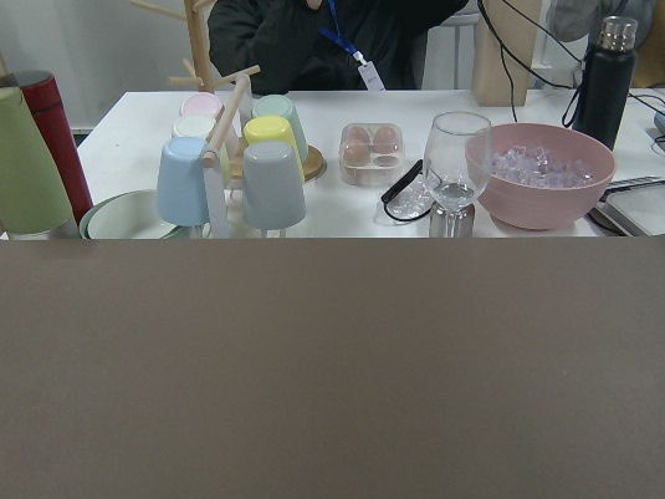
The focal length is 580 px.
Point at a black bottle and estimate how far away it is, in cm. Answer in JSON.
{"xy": [610, 60], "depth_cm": 90.9}
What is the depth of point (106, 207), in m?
0.819
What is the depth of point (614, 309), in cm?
51.0
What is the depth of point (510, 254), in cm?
59.7
